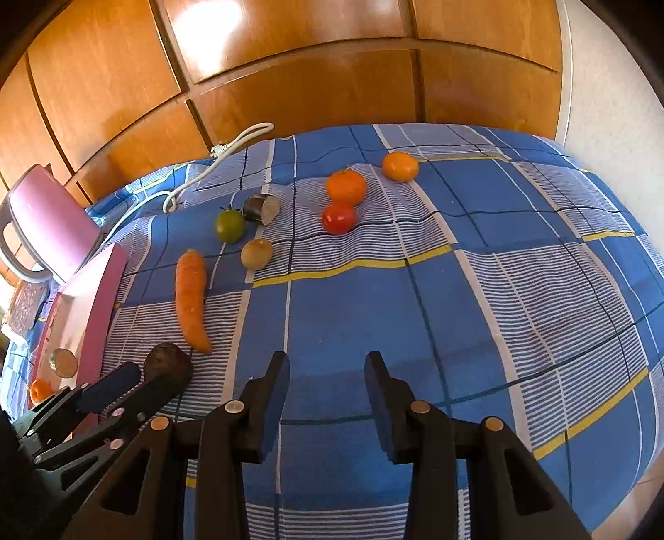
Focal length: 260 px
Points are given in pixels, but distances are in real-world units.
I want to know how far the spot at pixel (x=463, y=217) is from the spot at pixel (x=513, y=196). The distance is about 0.088 metres.
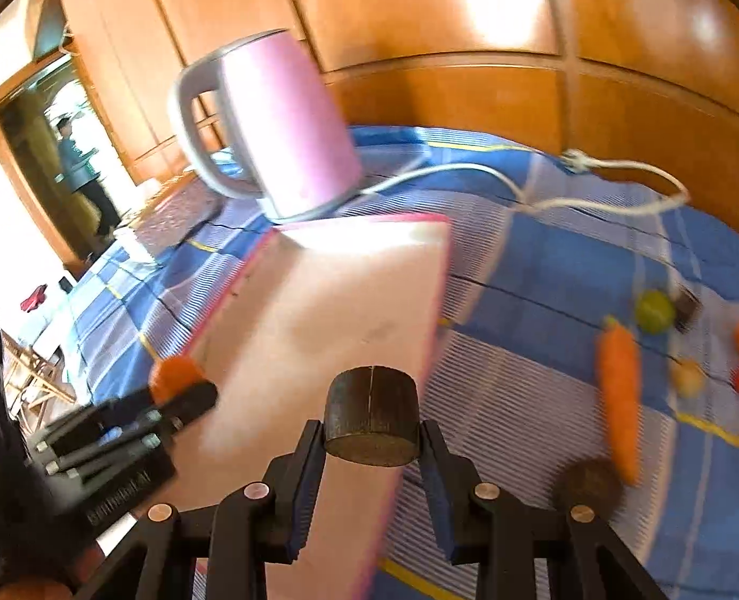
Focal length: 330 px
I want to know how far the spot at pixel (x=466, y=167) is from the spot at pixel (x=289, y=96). The distance is about 0.234 metres.
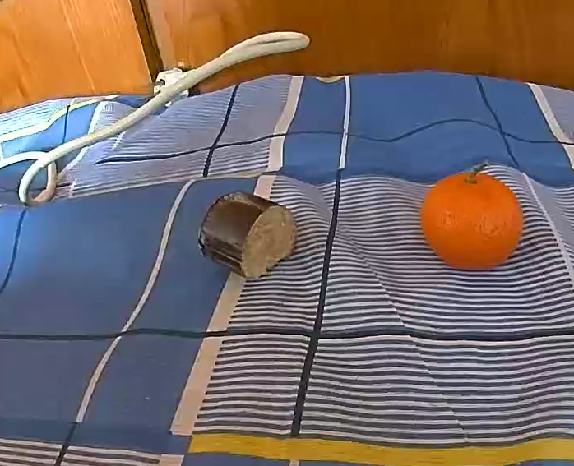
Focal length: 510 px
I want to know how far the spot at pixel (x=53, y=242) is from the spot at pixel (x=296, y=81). The distance is about 0.207 metres.
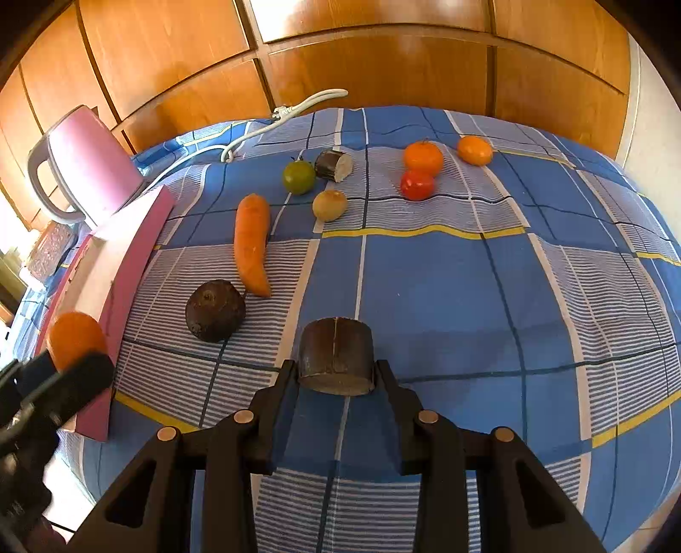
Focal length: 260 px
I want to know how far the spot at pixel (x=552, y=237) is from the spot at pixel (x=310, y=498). The distance is about 0.249 metres.
